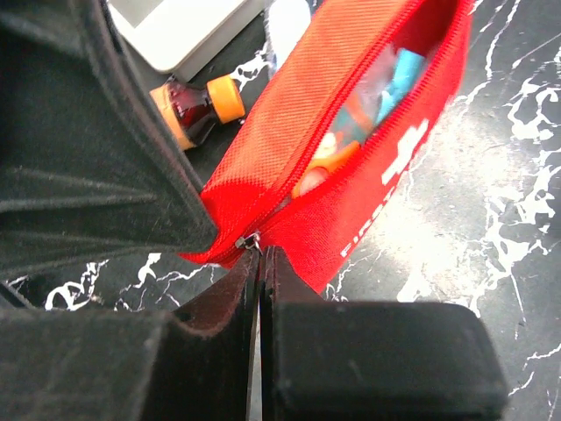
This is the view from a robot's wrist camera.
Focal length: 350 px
the surface at 98,62 camera range - 0.07 m
the surface at 323,114 range from camera - 0.12 m
depth to the surface at 41,73 - 0.07 m
the surface at 41,73 → the surface at 145,92 length - 0.03 m
foreground pick, the surface at 145,92 vs the surface at 269,39 - The surface at 145,92
viewer distance to the surface at 273,214 - 0.13 m
